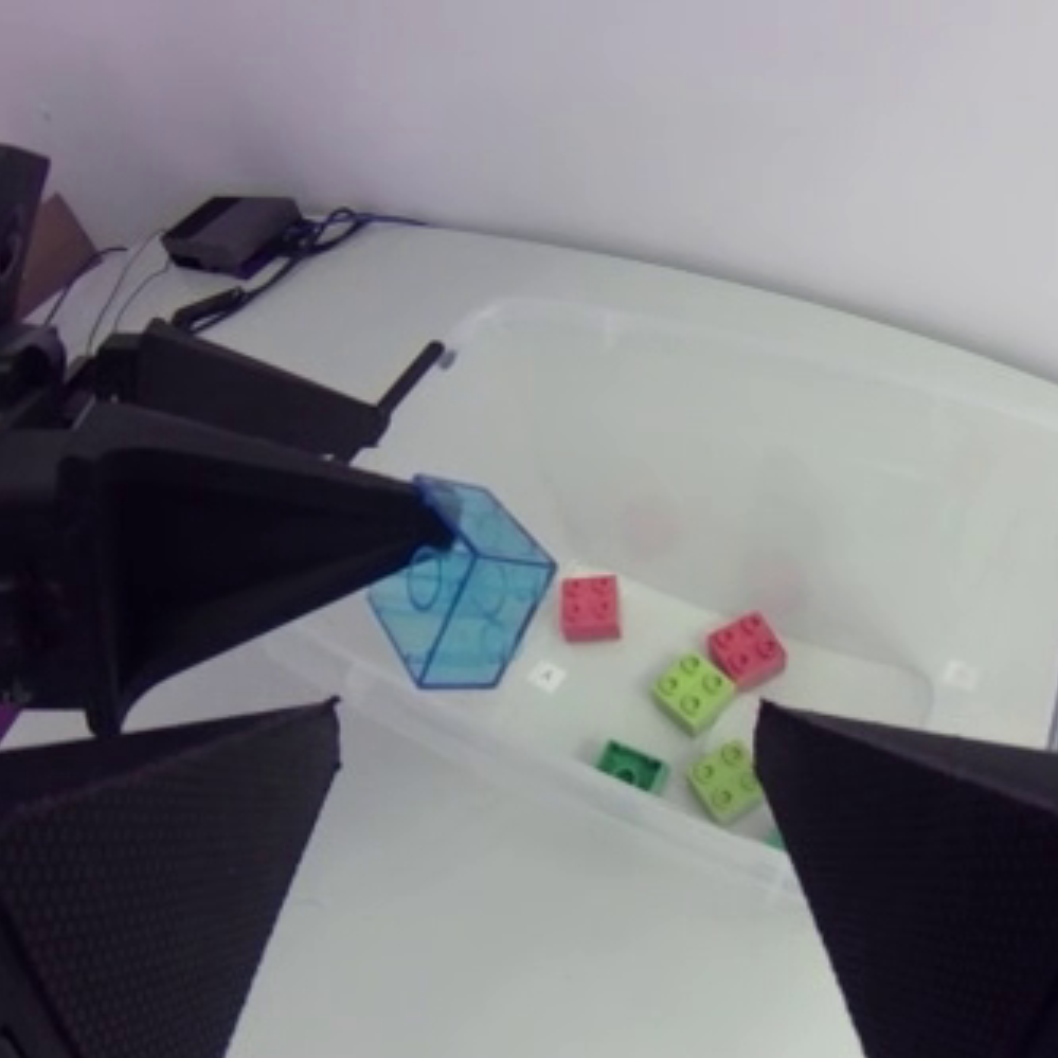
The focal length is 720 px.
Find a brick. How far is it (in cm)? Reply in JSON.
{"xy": [462, 589], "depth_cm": 13.9}
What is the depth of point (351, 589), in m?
0.139
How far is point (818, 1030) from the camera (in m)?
0.259
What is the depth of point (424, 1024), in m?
0.299
